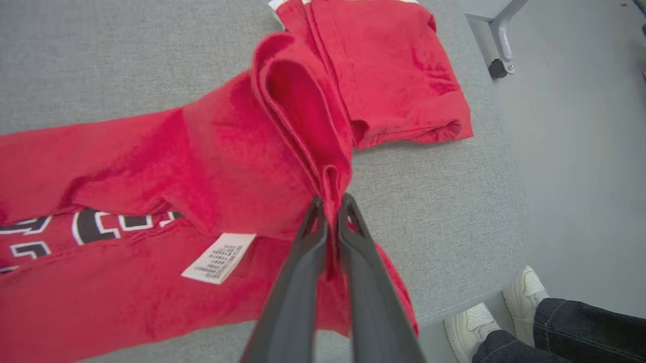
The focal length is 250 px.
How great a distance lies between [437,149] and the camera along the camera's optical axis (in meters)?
0.255

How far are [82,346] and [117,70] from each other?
0.200 metres

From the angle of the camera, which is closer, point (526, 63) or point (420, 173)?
point (420, 173)

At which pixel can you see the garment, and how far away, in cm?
[227,151], 12.7 cm

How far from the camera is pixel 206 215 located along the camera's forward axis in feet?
0.545

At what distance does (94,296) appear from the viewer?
15.9 cm

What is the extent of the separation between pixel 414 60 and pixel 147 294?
0.298 m

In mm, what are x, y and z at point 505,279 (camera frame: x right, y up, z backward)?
(196, -105, -258)

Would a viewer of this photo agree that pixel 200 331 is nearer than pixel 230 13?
Yes

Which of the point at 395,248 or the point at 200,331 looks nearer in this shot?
the point at 200,331

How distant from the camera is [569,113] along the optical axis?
0.957 metres

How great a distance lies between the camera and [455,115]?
21.1 centimetres

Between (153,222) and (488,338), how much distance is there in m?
0.641

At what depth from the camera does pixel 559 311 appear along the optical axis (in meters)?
0.492

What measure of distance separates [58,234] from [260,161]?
15.5 cm

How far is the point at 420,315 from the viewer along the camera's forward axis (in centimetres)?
22.9

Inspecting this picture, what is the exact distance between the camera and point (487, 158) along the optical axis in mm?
273

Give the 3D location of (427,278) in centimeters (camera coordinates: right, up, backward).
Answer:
(10.1, -9.3, -23.4)
